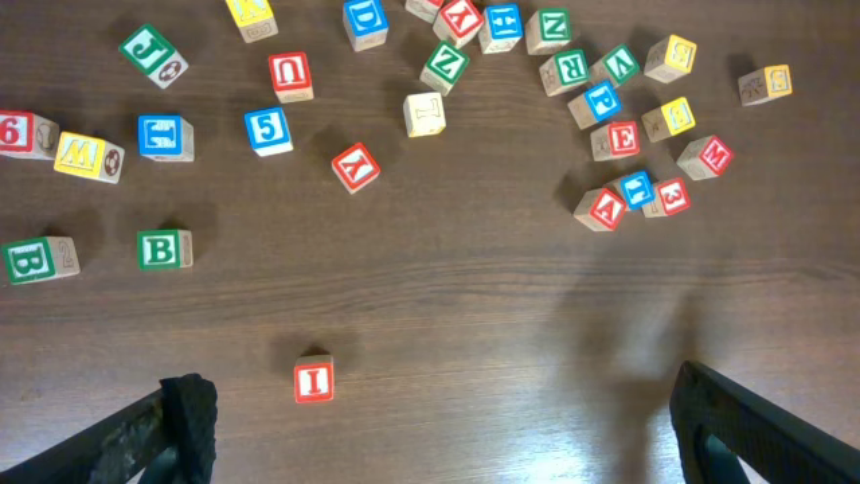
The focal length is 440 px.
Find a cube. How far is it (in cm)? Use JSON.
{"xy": [28, 132], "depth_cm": 32.1}
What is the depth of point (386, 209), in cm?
40.0
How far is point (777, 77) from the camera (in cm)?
44.5
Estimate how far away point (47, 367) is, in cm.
34.8
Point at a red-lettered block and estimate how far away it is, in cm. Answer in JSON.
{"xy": [315, 367], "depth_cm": 35.8}
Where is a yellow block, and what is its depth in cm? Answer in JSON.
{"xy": [78, 148], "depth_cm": 32.5}
